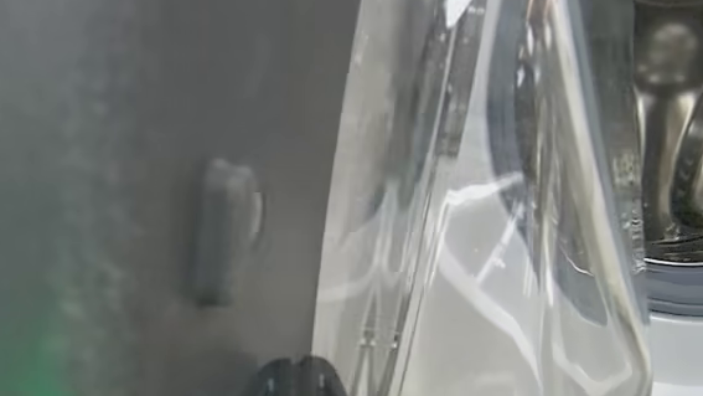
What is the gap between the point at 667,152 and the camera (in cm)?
74.4

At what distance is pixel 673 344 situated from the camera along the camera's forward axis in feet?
1.65

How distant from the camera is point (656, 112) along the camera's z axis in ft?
2.40

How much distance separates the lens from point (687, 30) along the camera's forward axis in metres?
0.69

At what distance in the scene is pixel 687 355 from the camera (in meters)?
0.50

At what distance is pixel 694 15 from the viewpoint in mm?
686
